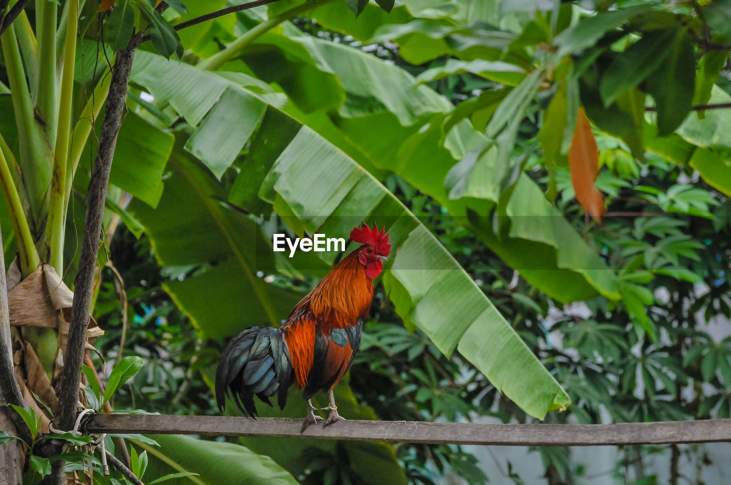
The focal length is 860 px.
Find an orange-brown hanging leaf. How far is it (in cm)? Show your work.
Location: (585, 167)
Opposite edges: (579, 109), (597, 221)
Size in pixels = √((597 − 579)² + (221 − 109)²) = 113 px
Actual size ≈ 17.0 cm
Distance = focal length × actual size ÷ size in pixels = 860 × 17.0 ÷ 113 = 129.4 cm
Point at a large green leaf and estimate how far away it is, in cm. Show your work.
Location: (409, 251)
Opposite edges: (143, 61), (566, 397)
Size in pixels = √((566 − 143)² + (397 − 61)²) = 540 px
Actual size ≈ 135.3 cm
Distance = focal length × actual size ÷ size in pixels = 860 × 135.3 ÷ 540 = 215.5 cm
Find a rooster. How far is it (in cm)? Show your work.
Location: (308, 336)
Opposite edges: (221, 409), (389, 245)
Size in pixels = √((389 − 221)² + (409 − 245)²) = 235 px
Actual size ≈ 43.3 cm
Distance = focal length × actual size ÷ size in pixels = 860 × 43.3 ÷ 235 = 158.5 cm
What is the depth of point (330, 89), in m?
2.353
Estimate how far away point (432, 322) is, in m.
2.096
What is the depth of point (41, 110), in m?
1.817
